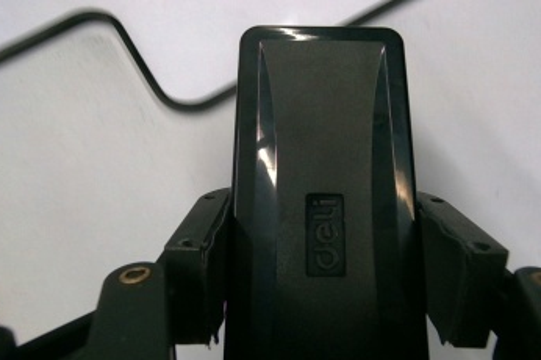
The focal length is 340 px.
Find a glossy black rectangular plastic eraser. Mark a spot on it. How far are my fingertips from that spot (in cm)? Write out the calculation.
Where the fingertips would meet: at (310, 207), depth ≈ 11.2 cm
Glossy black rectangular plastic eraser: at (327, 285), depth ≈ 7.4 cm
Forward = object depth - fingertip depth = 7.4 - 11.2 = -3.8 cm
Right of the fingertips ≈ 0.1 cm
Down from the fingertips ≈ 1.5 cm
Straight-line distance = sqrt(forward^2 + right^2 + down^2) = sqrt((-3.8)^2 + 0.1^2 + 1.5^2) = 4.1 cm
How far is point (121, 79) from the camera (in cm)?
16.7
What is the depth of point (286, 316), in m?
0.073
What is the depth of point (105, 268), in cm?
14.1
